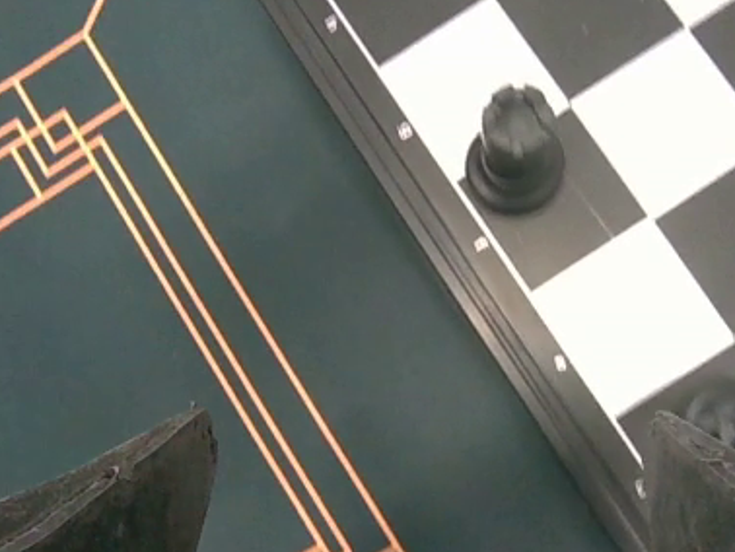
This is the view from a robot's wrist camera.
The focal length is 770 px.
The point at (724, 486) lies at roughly 10.1 cm from the camera.
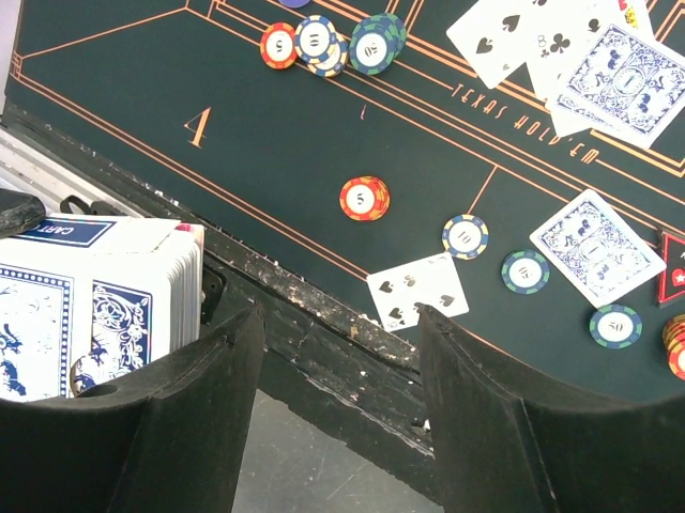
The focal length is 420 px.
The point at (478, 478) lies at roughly 8.4 cm from the camera.
